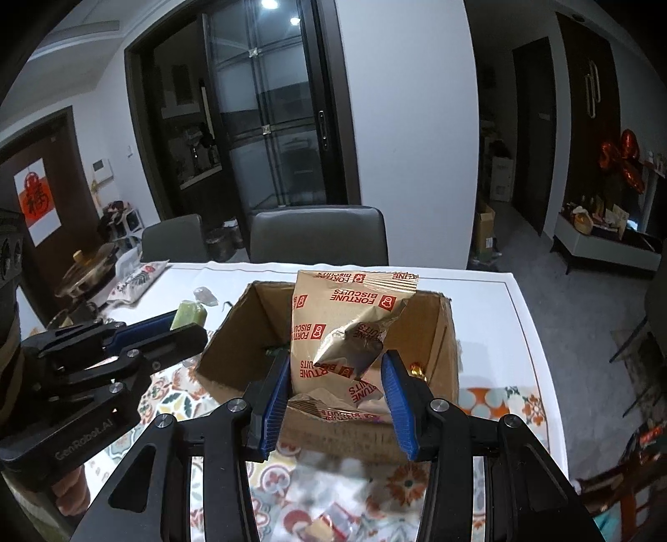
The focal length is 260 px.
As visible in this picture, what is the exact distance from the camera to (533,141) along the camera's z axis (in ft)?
5.97

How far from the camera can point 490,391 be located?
296 millimetres

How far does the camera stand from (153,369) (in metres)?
0.10

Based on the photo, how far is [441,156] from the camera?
1013 mm

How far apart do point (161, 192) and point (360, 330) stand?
6.927 ft

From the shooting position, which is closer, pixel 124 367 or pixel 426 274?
pixel 124 367

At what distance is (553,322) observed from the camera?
116.7 cm

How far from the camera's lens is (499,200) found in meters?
2.72

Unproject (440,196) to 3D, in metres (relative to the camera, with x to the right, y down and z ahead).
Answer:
(0.508, -0.444, 1.138)

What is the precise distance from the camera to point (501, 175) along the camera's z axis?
251.3 centimetres

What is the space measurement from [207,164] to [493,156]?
3.51 meters

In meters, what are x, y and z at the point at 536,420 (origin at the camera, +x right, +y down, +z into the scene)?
(0.274, 0.183, 0.237)

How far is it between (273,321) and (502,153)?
355.7 cm

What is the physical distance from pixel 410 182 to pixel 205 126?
278.7 centimetres

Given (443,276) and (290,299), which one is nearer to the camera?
(290,299)

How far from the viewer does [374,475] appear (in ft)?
0.78

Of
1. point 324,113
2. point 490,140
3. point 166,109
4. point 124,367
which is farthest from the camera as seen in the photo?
point 490,140

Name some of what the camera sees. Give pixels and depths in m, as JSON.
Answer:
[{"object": "cardboard box", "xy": [442, 334], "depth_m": 0.244}]
